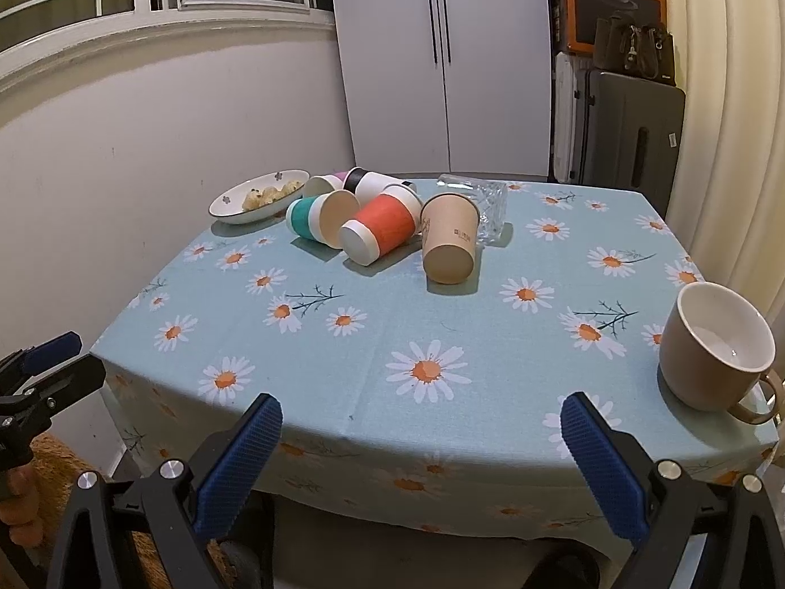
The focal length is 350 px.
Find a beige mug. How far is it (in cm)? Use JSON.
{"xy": [694, 351], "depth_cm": 18.1}
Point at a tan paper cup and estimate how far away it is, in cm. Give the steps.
Pixel: (449, 218)
Edges: (422, 238), (475, 238)
Apparent size = 475 - 422 = 53 px
Physical size ≈ 5.4 cm
Depth = focal length * physical size / apparent size = 350 * 5.4 / 53 = 35.7 cm
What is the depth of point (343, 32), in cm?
127.5
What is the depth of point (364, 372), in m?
0.282
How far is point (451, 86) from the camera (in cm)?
139.5
